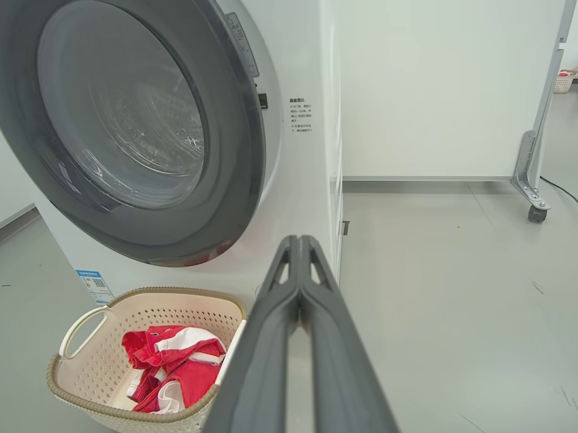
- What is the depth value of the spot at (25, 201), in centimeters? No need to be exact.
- 108 cm.
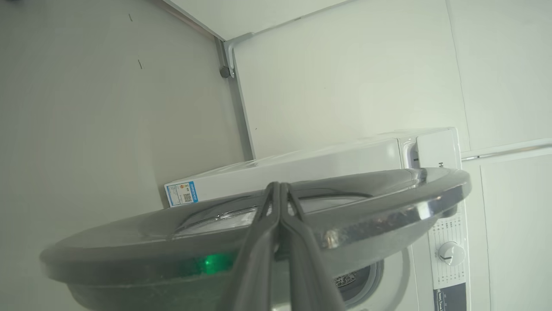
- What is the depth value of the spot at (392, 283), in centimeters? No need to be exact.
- 50 cm.
